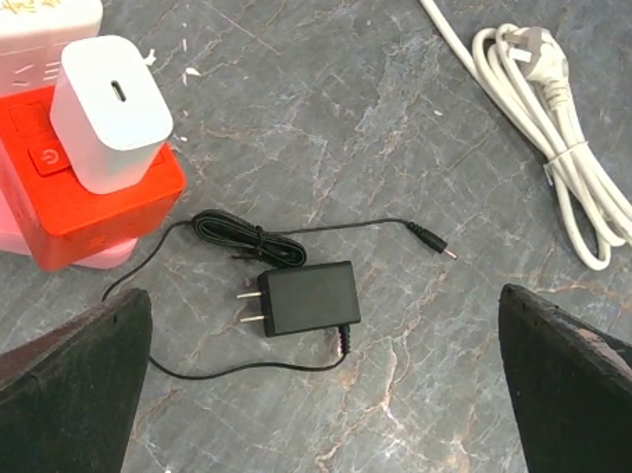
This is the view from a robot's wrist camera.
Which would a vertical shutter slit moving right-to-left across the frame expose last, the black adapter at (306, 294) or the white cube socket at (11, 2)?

the white cube socket

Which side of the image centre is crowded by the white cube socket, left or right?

left

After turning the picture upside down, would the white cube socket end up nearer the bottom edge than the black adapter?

yes

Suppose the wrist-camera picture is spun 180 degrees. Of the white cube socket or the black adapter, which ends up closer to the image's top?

the black adapter

